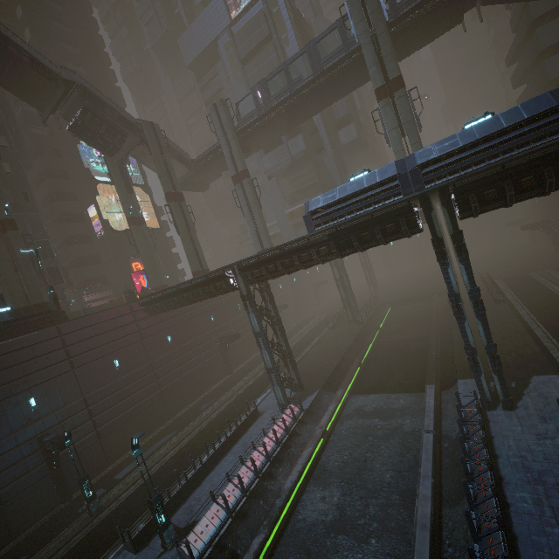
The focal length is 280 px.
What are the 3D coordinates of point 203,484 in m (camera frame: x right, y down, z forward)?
(-4.55, 12.19, 16.64)

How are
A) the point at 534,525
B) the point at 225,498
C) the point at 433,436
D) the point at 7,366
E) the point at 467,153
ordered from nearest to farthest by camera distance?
the point at 534,525
the point at 467,153
the point at 225,498
the point at 433,436
the point at 7,366

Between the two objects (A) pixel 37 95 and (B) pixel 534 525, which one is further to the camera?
(A) pixel 37 95

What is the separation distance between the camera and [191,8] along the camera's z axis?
6244 centimetres

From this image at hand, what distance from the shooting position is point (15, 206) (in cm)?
2903

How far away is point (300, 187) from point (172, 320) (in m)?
27.0

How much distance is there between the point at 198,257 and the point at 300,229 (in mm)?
18849

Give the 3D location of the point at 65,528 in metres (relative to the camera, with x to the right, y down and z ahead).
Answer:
(-12.89, 14.99, 16.80)

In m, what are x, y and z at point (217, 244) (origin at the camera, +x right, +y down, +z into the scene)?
(-15.23, -8.75, 69.12)

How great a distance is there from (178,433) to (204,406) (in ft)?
13.2

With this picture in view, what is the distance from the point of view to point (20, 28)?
36.9 metres

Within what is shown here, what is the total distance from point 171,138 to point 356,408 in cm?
7406

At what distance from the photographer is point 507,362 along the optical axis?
18.6 m

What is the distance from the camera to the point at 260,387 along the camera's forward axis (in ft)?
91.2

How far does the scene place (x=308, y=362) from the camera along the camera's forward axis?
30.2 meters

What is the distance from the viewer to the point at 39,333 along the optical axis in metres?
20.8

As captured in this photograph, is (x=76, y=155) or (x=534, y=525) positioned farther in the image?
(x=76, y=155)

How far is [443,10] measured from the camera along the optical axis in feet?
73.9

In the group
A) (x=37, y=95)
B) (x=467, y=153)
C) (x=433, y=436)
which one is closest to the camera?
(x=467, y=153)

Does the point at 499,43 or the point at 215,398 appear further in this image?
the point at 499,43

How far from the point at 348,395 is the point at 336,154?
3331 centimetres

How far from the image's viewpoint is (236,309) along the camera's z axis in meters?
39.2

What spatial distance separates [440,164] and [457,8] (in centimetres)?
2074
